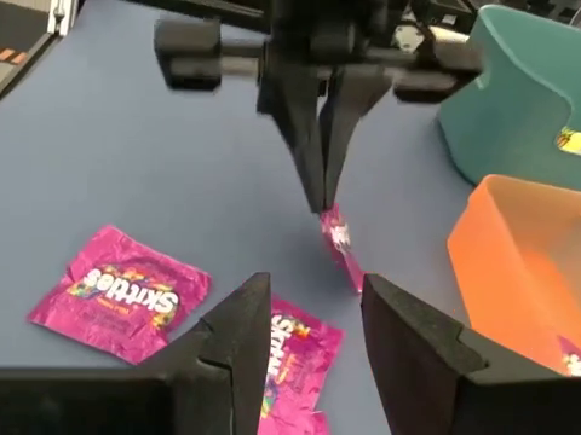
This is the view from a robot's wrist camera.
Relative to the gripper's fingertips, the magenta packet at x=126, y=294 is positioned 10.3 centimetres to the left, 6.7 centimetres down and 10.5 centimetres forward.
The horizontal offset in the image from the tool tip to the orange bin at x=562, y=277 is 22.7 centimetres to the right.
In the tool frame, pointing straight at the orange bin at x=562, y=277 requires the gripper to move down.
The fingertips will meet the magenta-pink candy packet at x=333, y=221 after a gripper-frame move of 1.8 centimetres to the right, 2.7 centimetres down and 12.0 centimetres forward.
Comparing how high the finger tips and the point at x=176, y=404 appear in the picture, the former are higher.
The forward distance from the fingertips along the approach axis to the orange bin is 20.1 centimetres.
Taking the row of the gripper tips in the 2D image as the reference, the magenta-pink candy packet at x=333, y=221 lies above it.
